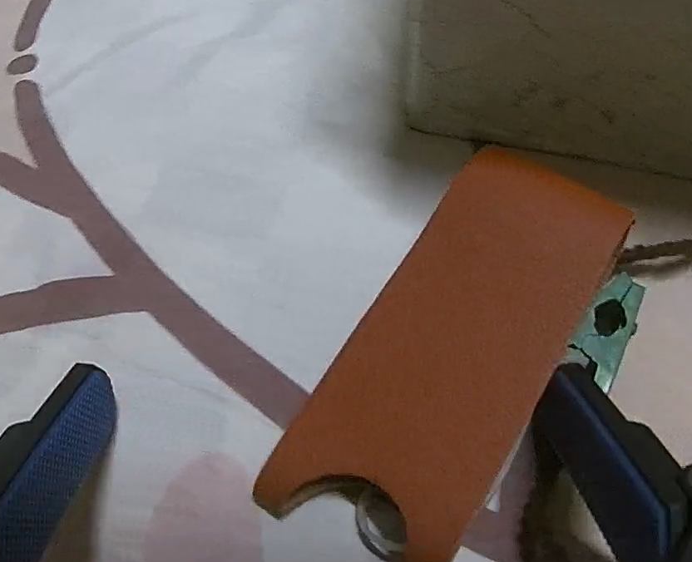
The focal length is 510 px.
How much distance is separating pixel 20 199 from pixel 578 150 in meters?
0.178

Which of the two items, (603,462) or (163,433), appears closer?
(603,462)

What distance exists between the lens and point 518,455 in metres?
0.111

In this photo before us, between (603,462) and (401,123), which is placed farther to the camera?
(401,123)

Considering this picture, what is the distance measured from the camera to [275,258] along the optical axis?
0.438ft

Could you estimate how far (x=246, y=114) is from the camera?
154 mm

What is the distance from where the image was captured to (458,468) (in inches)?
3.63

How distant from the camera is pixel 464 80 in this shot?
0.137 m

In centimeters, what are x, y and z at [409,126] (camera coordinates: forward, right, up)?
(15.7, 2.1, 4.9)

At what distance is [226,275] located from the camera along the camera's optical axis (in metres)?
0.130

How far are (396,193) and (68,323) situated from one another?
0.098 metres

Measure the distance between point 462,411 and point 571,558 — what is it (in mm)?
50

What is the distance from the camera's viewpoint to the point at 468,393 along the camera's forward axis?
9.8cm

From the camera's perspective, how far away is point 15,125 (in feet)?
0.473

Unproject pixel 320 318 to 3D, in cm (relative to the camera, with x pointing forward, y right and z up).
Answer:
(12.7, -0.6, -0.9)

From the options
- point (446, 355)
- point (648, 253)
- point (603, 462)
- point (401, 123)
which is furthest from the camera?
point (401, 123)

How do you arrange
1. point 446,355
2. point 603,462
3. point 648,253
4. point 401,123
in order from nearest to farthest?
1. point 603,462
2. point 446,355
3. point 648,253
4. point 401,123

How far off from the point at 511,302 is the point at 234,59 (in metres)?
0.127

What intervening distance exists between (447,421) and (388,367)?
1.7 cm

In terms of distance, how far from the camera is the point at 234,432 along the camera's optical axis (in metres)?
0.113

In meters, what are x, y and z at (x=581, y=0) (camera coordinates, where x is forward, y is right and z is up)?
(0.102, 0.059, 0.066)

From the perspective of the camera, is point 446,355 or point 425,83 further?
point 425,83

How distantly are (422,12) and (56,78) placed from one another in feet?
0.434
